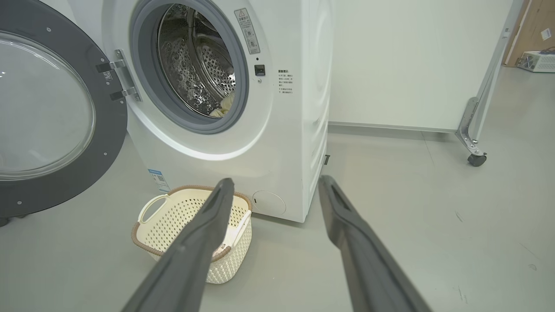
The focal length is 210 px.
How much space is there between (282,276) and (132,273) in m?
0.429

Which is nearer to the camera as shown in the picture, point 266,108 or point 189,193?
point 266,108

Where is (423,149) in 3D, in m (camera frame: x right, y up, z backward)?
(0.697, 0.032, -1.010)

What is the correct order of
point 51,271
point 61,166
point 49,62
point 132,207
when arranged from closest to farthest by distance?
point 49,62 < point 61,166 < point 51,271 < point 132,207

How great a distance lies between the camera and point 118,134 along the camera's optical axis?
0.590m

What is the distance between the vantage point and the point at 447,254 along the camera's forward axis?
22.60 inches

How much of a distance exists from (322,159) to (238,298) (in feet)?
1.869

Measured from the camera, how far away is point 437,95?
3.084 feet

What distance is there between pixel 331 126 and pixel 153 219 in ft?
3.329

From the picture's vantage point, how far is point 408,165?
3.003 ft

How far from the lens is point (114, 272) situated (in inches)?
23.94

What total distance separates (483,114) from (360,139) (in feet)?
1.785

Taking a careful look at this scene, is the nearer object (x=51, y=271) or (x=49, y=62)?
(x=49, y=62)

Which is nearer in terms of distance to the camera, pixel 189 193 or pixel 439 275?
pixel 439 275

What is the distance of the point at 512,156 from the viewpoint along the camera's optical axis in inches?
35.58

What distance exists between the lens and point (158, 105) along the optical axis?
61.2 centimetres

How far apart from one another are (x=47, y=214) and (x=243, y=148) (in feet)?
3.036

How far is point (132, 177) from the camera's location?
1018 millimetres

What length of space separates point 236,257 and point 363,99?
2.927 feet

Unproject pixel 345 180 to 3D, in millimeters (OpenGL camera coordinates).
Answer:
(277, -97, -865)

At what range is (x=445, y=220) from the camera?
66.4 cm

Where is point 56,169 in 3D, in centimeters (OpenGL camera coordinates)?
(-51.6, -3.0, -48.3)

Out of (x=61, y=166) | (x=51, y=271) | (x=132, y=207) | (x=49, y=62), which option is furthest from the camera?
(x=132, y=207)
